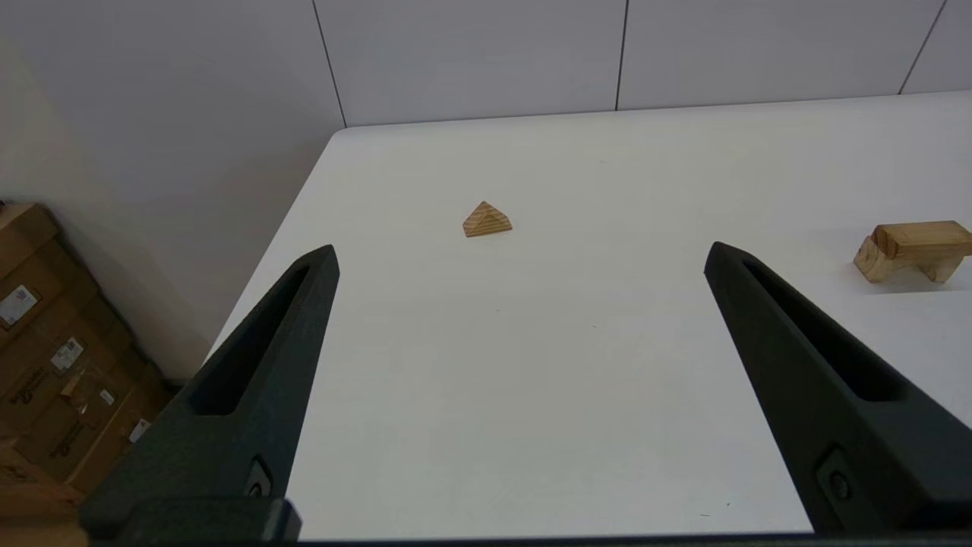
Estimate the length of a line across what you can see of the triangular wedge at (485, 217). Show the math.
Real span ≈ 4.3 cm
Edges: (464, 222), (505, 214)
Apparent span = √((505 - 464)² + (222 - 214)²) = 42 px
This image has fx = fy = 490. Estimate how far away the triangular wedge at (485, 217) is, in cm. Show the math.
Depth = focal length · real span / apparent span = 490 · 4.3 / 42 = 50.2 cm
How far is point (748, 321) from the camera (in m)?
0.106
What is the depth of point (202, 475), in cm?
6.4
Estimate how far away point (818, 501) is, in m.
0.082
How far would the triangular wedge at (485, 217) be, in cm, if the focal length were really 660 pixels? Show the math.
Depth = focal length · real span / apparent span = 660 · 4.3 / 42 = 67.6 cm
